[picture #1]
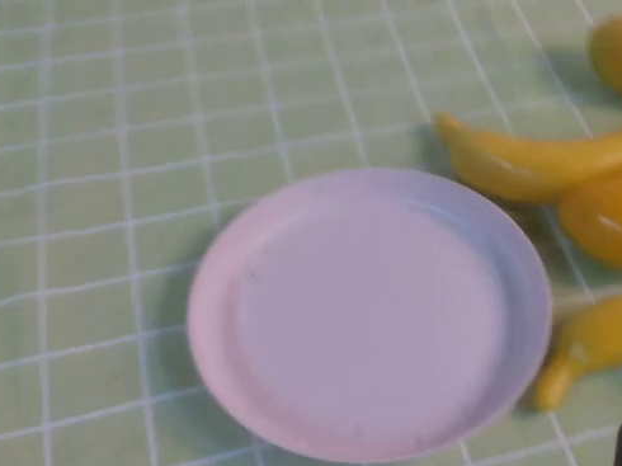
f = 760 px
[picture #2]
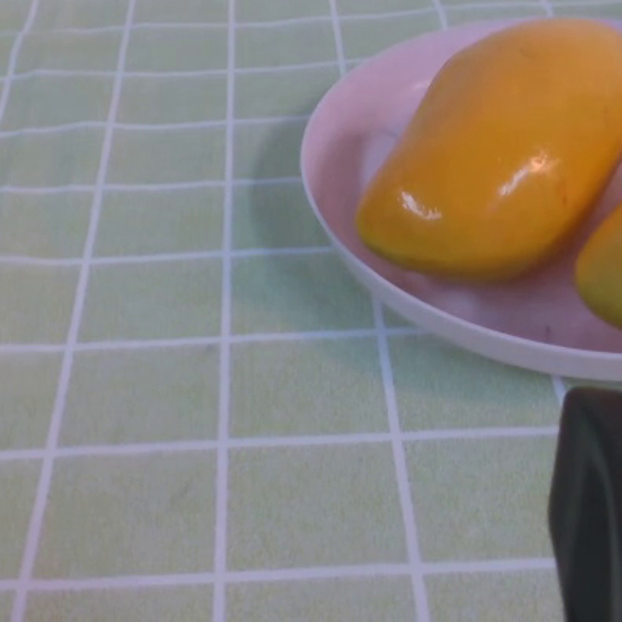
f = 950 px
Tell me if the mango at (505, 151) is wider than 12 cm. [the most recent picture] no
